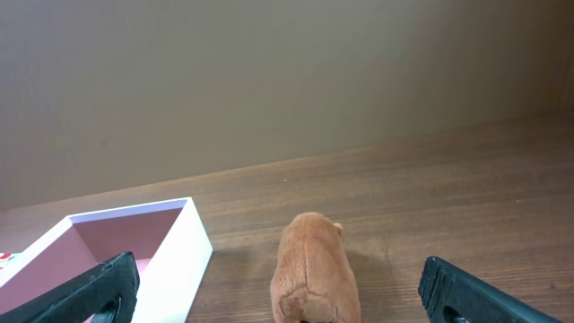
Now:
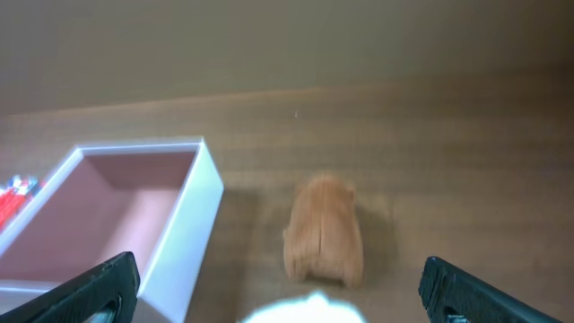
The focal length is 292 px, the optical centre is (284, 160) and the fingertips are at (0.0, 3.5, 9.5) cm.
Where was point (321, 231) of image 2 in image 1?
[305, 260]
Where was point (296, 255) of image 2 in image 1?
[282, 292]
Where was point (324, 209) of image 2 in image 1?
[307, 237]
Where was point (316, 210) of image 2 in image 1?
[299, 240]
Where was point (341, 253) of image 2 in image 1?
[330, 283]
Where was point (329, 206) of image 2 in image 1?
[313, 235]
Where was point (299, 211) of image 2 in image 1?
[283, 245]
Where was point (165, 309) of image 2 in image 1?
out of view
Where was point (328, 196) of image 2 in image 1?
[311, 226]
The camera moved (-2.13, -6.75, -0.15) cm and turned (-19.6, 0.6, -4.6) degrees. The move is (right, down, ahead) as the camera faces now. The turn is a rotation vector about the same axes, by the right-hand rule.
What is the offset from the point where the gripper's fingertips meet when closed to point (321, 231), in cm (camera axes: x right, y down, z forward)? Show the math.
Same point in image 1: (305, 260)
Lens distortion: small
With the camera's turn undone = (305, 260) rotated by (19.6, -0.6, 4.6) degrees = (297, 158)
Parallax in y = 158 − 231 = -73 px
Pixels from centre = 158 − 160 = -2 px
Depth = (focal length × move down − pixels from centre × move ahead) / parallax = (292 × (-6.75) − (-2) × (-0.15)) / (-73) = (-1971 − 0.3) / (-73) = -1971.3 / (-73) = 27.0 cm
Right of the camera = (x − centre x) × depth / focal length = (321 − 284) × 27.0 / 292 = 3.4 cm
Down from the camera = (y − centre y) × depth / focal length = (231 − 160) × 27.0 / 292 = 6.6 cm
Offset = (right, down, depth) − fingertips = (3.4, 6.6, 27.0) − (0.0, 3.5, 9.5) = (3.4, 3.1, 17.5) cm
Is that point where the fingertips would close? no
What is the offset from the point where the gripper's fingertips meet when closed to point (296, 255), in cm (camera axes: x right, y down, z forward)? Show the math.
Same point in image 1: (282, 292)
Lens distortion: small
With the camera's turn undone = (282, 292) rotated by (19.6, -0.6, 4.6) degrees = (273, 184)
Parallax in y = 184 − 255 = -71 px
Pixels from centre = 184 − 160 = 24 px
Depth = (focal length × move down − pixels from centre × move ahead) / parallax = (292 × (-6.75) − 24 × (-0.15)) / (-71) = (-1971 − (-3.6)) / (-71) = -1967.4 / (-71) = 27.7 cm
Right of the camera = (x − centre x) × depth / focal length = (296 − 284) × 27.7 / 292 = 1.1 cm
Down from the camera = (y − centre y) × depth / focal length = (255 − 160) × 27.7 / 292 = 9.0 cm
Offset = (right, down, depth) − fingertips = (1.1, 9.0, 27.7) − (0.0, 3.5, 9.5) = (1.1, 5.5, 18.2) cm
Is that point where the fingertips would close? no
